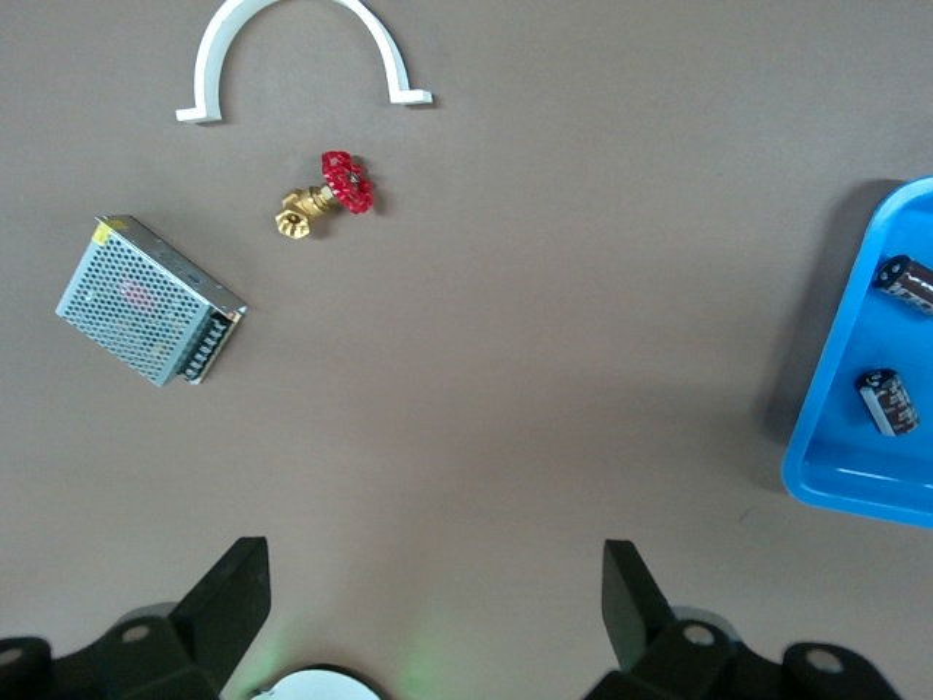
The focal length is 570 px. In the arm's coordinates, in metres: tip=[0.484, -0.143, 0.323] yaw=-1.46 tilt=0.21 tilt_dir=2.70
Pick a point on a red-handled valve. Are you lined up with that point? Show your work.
Red-handled valve: pixel (347, 188)
Where the gripper would land: (501, 326)
Gap right in the picture ≈ -0.111 m
Gap up in the picture ≈ 0.114 m
Picture right, in the arm's axes = (cos(yaw), sin(yaw)) = (cos(-1.46), sin(-1.46)) = (0.111, -0.994)
Picture up, in the arm's axes = (-sin(yaw), cos(yaw)) = (0.994, 0.111)
Move = gap right × picture right + gap up × picture up = -0.111 × (0.111, -0.994) + 0.114 × (0.994, 0.111) = (0.101, 0.123) m
New position = tip + move = (0.484, -0.143) + (0.101, 0.123) = (0.585, -0.020) m
Length of the move = √(0.101² + 0.123²) = 0.159 m
Lined up (within 0.02 m)? 0.159 ≥ 0.02, so no
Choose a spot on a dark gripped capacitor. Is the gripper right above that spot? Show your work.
Dark gripped capacitor: pixel (882, 390)
Where the gripper would land: (501, 326)
Gap right in the picture ≈ 0.296 m
Gap up in the picture ≈ -0.042 m
Picture right, in the arm's axes = (cos(yaw), sin(yaw)) = (cos(-1.46), sin(-1.46)) = (0.111, -0.994)
Picture up, in the arm's axes = (-sin(yaw), cos(yaw)) = (0.994, 0.111)
Move = gap right × picture right + gap up × picture up = 0.296 × (0.111, -0.994) + (-0.042) × (0.994, 0.111) = (-0.009, -0.299) m
New position = tip + move = (0.484, -0.143) + (-0.009, -0.299) = (0.475, -0.442) m
Length of the move = √((-0.009)² + (-0.299)²) = 0.299 m
Lined up (within 0.02 m)? 0.299 ≥ 0.02, so no
